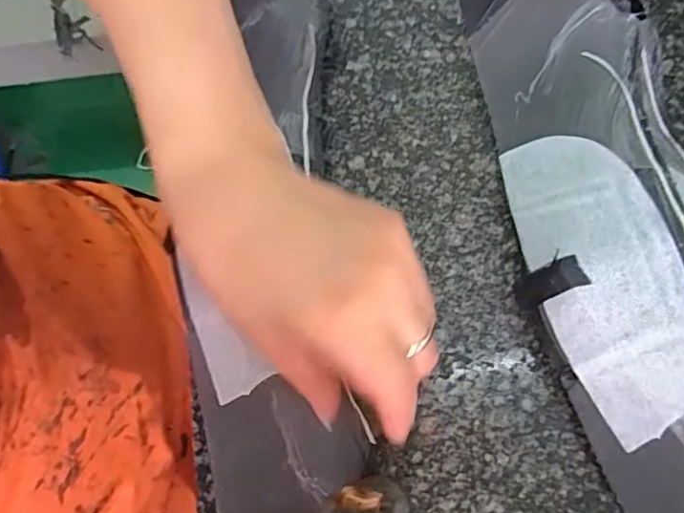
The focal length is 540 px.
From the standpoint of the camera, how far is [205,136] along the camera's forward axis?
22.1 cm

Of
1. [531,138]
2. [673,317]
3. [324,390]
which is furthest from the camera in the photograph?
[531,138]

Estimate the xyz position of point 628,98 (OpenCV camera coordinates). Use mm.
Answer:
(141, -78, 247)

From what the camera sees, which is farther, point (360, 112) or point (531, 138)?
point (360, 112)

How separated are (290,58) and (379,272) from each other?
0.537 ft

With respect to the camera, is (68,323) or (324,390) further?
(68,323)

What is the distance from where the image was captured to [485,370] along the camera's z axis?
253mm

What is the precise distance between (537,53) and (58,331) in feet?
1.016

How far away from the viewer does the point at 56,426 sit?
1.107 feet

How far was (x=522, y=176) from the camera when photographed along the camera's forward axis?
0.257 meters

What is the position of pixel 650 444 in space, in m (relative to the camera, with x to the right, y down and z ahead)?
(0.133, 0.081, 0.210)

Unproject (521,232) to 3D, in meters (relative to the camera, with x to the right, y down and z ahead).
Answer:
(0.084, -0.011, 0.240)

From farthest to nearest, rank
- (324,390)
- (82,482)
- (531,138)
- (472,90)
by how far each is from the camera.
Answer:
(82,482), (472,90), (531,138), (324,390)

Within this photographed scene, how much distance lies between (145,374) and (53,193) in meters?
0.148

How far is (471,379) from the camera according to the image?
25.2 centimetres

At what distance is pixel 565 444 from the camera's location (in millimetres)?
235

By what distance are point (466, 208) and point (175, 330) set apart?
0.237 meters

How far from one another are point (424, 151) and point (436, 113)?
0.076 ft

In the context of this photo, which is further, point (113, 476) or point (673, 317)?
point (113, 476)

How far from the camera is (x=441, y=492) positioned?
9.50 inches

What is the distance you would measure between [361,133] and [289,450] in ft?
0.549

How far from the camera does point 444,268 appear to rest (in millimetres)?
271

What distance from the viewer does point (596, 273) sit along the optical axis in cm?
20.6
